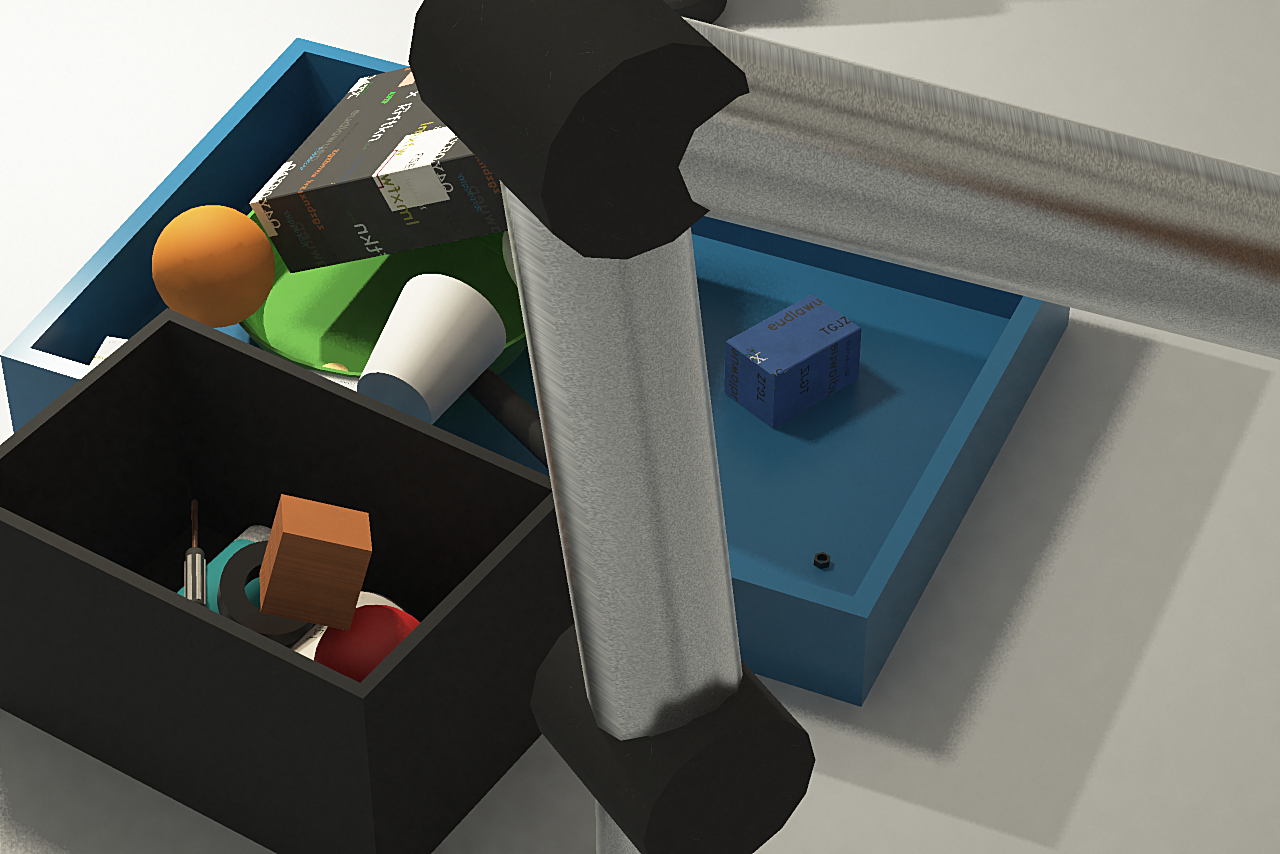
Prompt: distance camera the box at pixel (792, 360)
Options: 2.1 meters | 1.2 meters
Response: 2.1 meters

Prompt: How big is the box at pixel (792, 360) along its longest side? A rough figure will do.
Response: 0.1 meters

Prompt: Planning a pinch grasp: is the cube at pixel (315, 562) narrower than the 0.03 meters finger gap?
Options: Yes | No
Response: No

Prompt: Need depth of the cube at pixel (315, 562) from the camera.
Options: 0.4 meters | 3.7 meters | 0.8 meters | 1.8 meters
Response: 1.8 meters

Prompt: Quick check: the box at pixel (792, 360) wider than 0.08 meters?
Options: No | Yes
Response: No

